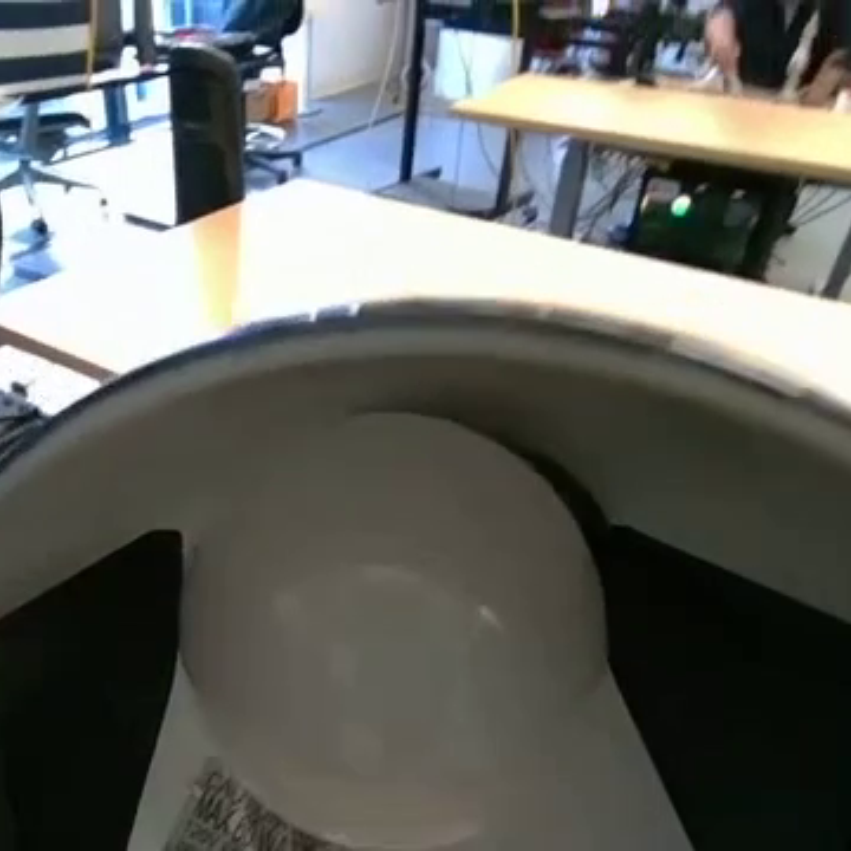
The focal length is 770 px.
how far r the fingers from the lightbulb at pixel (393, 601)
21 mm
